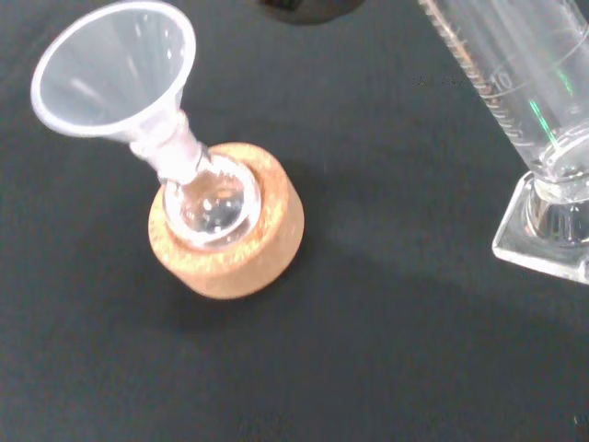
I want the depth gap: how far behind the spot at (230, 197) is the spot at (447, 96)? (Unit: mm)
53

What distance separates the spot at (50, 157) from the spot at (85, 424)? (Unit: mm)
196

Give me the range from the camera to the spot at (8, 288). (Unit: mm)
349

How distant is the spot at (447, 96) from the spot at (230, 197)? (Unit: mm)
142

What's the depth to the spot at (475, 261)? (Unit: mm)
269

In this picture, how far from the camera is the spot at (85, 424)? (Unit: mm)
288

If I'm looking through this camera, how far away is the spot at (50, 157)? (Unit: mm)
399

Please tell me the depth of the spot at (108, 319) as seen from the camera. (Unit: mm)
316

